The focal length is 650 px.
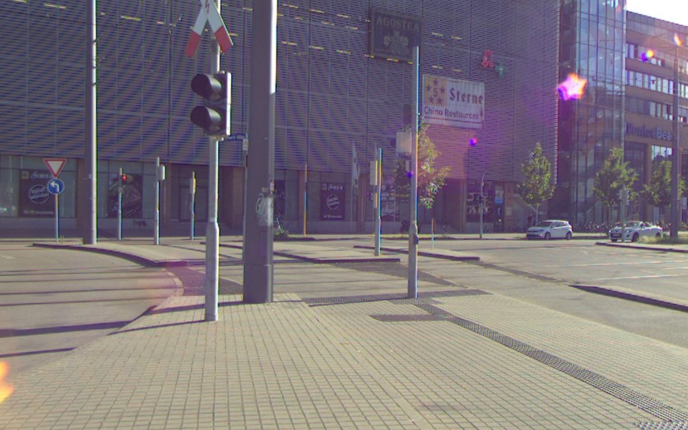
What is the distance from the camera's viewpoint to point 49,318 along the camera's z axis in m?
8.68

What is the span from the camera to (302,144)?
49.8 meters

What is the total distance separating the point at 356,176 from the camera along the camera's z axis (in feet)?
174

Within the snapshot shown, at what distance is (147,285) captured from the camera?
1254cm

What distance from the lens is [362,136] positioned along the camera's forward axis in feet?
174

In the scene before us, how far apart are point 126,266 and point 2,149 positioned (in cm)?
2906

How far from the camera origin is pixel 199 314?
8.23 meters

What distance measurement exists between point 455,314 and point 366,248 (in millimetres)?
13131

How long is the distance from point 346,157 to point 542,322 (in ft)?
142

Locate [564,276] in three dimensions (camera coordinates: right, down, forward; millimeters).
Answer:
(5553, 1492, 16391)

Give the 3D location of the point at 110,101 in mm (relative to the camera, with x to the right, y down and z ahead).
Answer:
(-15543, -7285, 42943)

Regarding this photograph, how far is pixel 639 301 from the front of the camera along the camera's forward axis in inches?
457

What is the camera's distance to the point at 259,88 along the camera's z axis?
9.99 metres

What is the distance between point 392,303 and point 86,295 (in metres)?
5.20

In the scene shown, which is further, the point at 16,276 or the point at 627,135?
the point at 627,135

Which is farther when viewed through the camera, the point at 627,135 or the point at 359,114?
the point at 627,135

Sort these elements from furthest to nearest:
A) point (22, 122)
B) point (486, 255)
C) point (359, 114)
point (359, 114), point (22, 122), point (486, 255)

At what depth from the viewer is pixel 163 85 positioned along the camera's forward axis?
4439 cm

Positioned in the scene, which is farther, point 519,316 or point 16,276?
point 16,276

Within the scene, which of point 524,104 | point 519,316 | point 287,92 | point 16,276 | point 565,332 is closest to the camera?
point 565,332

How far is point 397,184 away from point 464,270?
27216 millimetres

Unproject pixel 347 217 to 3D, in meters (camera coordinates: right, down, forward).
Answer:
(0.29, 0.14, 49.99)

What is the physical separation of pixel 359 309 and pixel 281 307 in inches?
53.7
